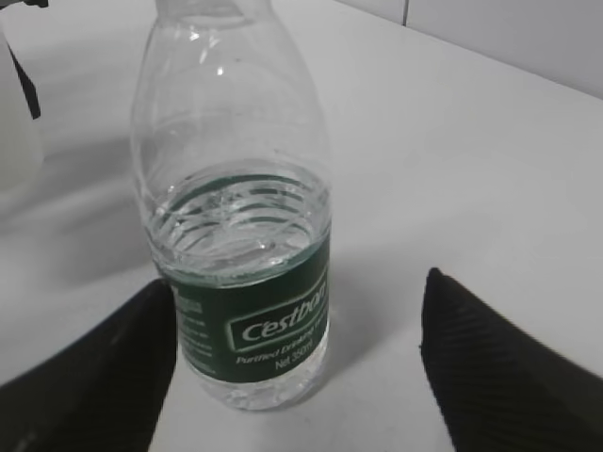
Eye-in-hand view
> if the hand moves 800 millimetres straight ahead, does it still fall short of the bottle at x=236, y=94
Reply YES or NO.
NO
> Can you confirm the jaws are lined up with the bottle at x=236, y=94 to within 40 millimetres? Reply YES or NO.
NO
